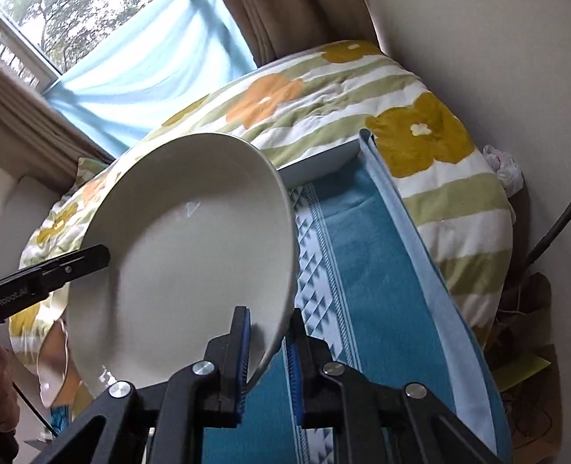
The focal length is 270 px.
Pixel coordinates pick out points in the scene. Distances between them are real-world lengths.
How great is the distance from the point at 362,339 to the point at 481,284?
12.27 inches

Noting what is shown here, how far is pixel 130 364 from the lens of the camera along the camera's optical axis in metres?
0.136

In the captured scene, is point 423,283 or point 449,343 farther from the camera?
point 423,283

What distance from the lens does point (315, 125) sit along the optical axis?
68.0 cm

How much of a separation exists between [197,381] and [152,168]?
0.492 ft

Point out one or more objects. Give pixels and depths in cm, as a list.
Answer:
- blue cloth (357,282): 24.8 cm

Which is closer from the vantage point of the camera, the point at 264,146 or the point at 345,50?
the point at 264,146

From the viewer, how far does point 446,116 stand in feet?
1.617

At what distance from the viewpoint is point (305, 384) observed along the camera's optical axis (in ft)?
0.228

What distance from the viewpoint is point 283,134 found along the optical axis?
704 millimetres

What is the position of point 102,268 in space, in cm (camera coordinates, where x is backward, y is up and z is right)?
(-17.1, -2.6, -13.8)

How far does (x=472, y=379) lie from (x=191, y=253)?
0.215 metres

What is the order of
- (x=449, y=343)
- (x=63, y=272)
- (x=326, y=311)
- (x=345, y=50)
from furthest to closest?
(x=345, y=50) > (x=326, y=311) > (x=449, y=343) > (x=63, y=272)

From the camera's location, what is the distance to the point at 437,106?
517 mm

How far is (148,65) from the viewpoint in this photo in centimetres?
107.3

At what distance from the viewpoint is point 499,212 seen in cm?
36.4

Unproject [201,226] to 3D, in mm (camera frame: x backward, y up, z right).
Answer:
(-158, 3, -50)

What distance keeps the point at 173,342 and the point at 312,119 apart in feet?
2.249
